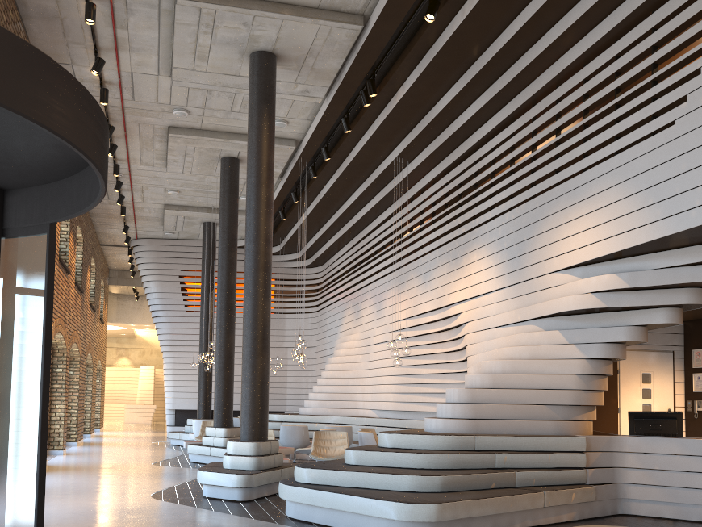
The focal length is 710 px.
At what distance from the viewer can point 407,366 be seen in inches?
553

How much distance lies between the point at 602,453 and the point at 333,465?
3.12 metres

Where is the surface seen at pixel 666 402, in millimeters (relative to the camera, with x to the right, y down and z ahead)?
(4607, 2028, 10374)

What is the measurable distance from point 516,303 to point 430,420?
2.27 metres

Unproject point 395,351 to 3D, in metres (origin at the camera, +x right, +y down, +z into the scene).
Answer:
(0.77, 1.51, 12.17)

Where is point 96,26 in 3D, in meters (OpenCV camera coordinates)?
(-3.37, -3.11, 9.77)

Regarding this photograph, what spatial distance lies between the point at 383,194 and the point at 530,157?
209 inches

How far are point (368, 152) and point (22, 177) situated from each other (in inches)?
351

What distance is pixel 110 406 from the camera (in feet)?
123

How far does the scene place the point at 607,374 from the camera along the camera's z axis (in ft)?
27.3

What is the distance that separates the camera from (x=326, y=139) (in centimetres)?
1354

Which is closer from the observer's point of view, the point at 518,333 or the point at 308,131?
the point at 518,333

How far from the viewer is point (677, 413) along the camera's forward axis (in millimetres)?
8355

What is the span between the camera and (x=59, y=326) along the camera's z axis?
13.7m

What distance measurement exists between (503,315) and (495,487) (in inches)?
125

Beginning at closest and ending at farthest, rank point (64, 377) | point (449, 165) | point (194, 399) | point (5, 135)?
point (5, 135)
point (449, 165)
point (64, 377)
point (194, 399)

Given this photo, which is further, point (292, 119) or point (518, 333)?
point (292, 119)

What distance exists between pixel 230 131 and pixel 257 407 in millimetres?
6075

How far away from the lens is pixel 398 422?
46.7 feet

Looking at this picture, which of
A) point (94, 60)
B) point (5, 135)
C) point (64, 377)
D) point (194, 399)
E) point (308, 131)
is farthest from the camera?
point (194, 399)

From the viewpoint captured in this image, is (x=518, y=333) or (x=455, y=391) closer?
(x=455, y=391)

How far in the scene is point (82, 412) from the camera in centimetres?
1871

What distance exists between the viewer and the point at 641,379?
10332 mm
